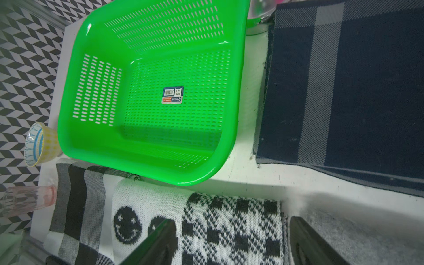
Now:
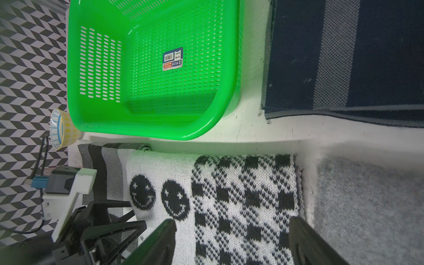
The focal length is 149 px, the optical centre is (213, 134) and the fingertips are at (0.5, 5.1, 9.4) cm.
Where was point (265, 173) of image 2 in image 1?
[254, 218]
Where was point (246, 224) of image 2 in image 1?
out of view
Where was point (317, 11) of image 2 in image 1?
[301, 84]
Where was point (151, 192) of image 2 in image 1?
[137, 225]
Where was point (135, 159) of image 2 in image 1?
[124, 189]
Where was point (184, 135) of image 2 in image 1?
[182, 181]
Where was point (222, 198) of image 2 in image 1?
[212, 239]
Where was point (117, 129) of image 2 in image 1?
[108, 162]
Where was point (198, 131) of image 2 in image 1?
[196, 180]
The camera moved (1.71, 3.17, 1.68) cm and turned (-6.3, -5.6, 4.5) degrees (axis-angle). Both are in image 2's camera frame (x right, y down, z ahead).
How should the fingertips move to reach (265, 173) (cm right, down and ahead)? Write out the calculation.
Match in image 1: (254, 218)
Lens distortion: small, but non-square pixels can throw off triangulation
Estimated depth ≈ 18.0 cm
Right of the camera ≈ 6.2 cm
Down from the camera ≈ 4.4 cm
Offset = (right, down, depth) - fingertips = (6.2, 4.4, 18.0) - (0.5, 5.1, 9.4) = (5.7, -0.7, 8.6) cm
Between the fingers? no
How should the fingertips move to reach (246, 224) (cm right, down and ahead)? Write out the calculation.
Match in image 1: out of view, so can't triangulate
Estimated depth ≈ 19.7 cm
Right of the camera ≈ 4.3 cm
Down from the camera ≈ 11.2 cm
Offset = (right, down, depth) - fingertips = (4.3, 11.2, 19.7) - (0.5, 5.1, 9.4) = (3.8, 6.1, 10.3) cm
Between the fingers? no
